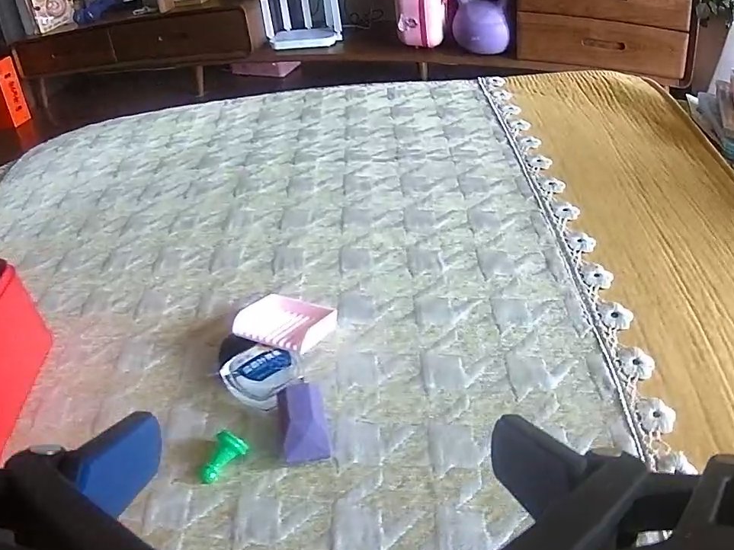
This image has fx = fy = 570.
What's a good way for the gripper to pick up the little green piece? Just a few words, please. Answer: Pinch it gently around its narrow middle.
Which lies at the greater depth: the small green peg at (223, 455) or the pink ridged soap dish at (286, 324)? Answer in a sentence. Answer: Depth comparison of the small green peg at (223, 455) and the pink ridged soap dish at (286, 324): the farther is the pink ridged soap dish.
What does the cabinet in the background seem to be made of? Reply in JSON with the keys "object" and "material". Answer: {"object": "cabinet", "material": "wood"}
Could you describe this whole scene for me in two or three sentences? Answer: A few small objects are clustered on a patterned, pale grey-green cloth, with the dark jaws of a gripper at the lower edges of the view. A mustard-coloured cloth trimmed with little white flowers runs along the right side. Behind it all is a low wooden cabinet with various household things on and in it.
